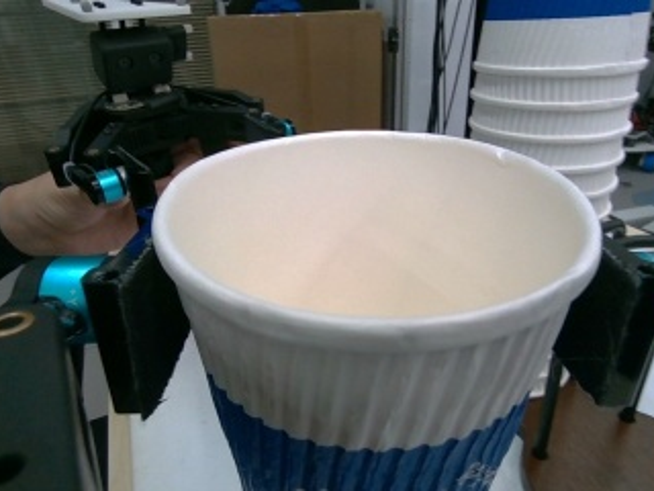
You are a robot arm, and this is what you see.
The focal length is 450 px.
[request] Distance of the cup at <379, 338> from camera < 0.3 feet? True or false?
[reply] true
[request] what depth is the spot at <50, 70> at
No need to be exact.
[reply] about 7 feet
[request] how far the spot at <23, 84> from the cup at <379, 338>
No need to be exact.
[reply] about 8 feet
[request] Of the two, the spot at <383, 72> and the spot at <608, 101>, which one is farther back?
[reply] the spot at <383, 72>
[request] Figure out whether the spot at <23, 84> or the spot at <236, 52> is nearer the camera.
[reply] the spot at <236, 52>
